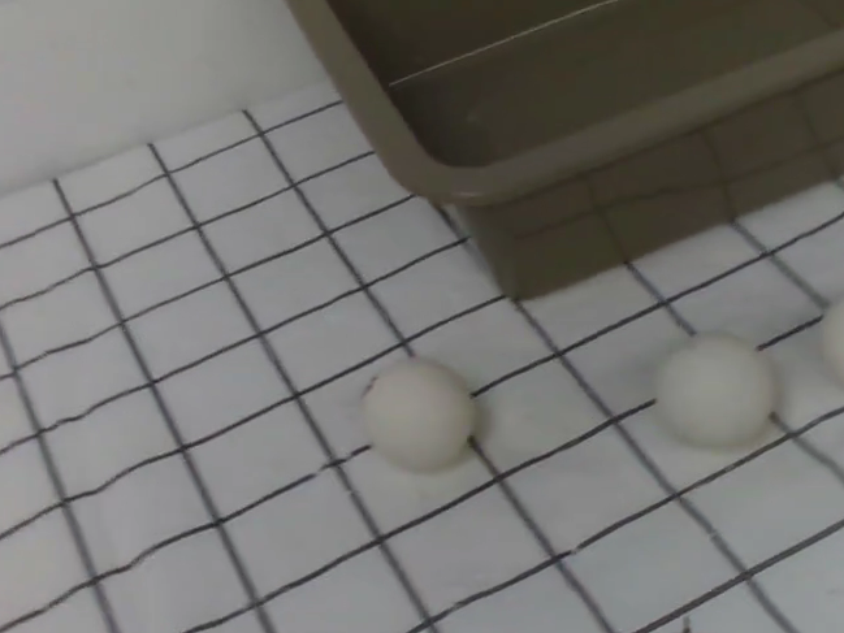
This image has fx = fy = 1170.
- To pick up the ball at column 717, row 380, how wide is it across?
- 4.0 cm
- For the ball at column 717, row 380 and the box at column 602, row 94, whose distance to the camera is larger?
- The box
